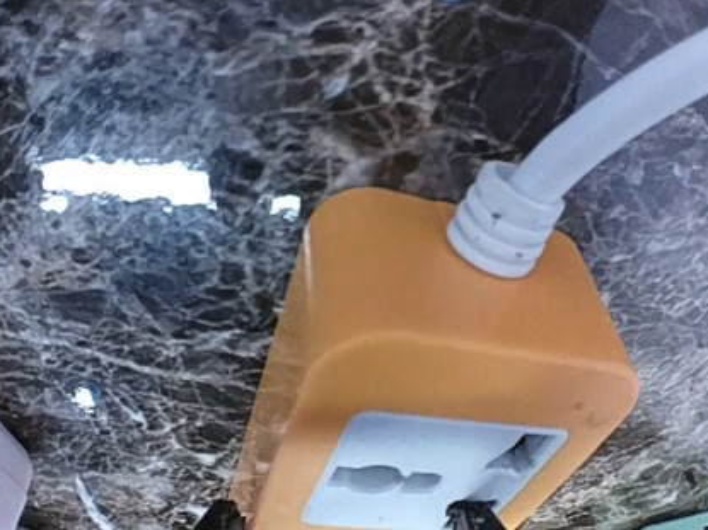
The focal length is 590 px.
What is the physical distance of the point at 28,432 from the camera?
12.9 cm

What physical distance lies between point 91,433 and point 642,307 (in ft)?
0.42

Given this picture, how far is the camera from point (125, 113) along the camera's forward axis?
0.08m

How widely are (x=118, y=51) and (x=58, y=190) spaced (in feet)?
0.09

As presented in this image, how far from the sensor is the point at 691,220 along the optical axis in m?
0.10

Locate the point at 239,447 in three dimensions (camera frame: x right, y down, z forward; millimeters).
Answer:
(-27, 43, 131)

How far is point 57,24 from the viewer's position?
69mm

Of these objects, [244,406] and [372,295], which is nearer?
[372,295]

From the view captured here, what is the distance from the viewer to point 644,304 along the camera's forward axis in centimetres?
10.7

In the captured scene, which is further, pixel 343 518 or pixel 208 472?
pixel 208 472

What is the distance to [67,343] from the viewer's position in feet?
0.35

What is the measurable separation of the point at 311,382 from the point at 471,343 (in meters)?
0.02

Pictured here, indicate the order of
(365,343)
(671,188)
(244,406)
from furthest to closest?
(244,406) > (671,188) > (365,343)

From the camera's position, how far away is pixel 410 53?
0.08 metres

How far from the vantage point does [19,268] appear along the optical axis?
96mm

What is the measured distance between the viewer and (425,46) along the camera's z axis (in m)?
0.07

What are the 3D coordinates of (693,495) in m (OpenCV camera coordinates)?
(0.115, 0.080, 0.166)

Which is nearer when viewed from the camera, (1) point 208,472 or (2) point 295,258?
(2) point 295,258

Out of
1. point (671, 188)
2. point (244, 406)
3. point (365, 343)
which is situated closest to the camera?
point (365, 343)

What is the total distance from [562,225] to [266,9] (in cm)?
5.9

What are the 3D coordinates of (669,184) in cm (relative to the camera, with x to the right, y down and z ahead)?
(5.4, -1.3, 9.0)

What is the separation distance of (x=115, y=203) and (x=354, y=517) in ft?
0.21

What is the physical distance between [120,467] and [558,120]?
0.13 metres
